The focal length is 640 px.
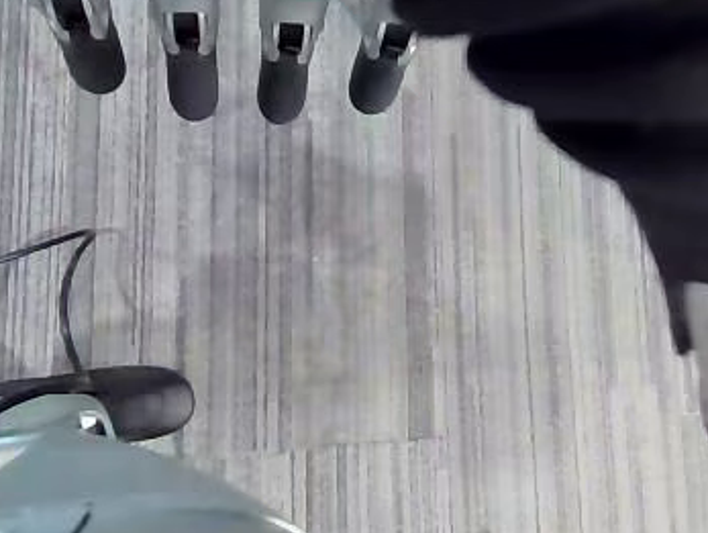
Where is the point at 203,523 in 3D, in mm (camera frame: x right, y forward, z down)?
(-27, 112, 45)

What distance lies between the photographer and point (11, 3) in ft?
1.822

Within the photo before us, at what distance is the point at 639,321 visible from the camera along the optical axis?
32.87 inches

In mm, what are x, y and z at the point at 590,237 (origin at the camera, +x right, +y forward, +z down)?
(279, 808, -36)

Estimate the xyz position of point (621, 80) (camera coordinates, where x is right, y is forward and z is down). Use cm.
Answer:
(2.5, 6.4, -1.8)

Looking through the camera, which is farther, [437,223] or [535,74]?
[437,223]

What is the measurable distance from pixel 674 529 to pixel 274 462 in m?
0.521

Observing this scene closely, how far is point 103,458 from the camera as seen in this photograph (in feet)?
0.491

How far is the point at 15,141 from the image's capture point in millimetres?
550

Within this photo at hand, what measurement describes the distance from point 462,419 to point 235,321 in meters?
0.271

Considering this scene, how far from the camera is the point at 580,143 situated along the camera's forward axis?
75 mm

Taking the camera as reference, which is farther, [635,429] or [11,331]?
[635,429]

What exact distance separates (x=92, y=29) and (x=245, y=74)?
517mm

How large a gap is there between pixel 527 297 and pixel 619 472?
0.776 feet

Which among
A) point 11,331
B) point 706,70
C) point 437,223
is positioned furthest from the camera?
point 437,223

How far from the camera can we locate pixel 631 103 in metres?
0.064

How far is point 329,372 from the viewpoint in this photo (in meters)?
0.650

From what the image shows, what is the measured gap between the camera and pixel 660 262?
84 millimetres

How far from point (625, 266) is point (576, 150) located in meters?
0.812

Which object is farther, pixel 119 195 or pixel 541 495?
pixel 541 495

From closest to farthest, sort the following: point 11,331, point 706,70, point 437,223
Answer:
point 706,70
point 11,331
point 437,223

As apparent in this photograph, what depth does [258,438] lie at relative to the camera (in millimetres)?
616

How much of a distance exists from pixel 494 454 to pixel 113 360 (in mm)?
419
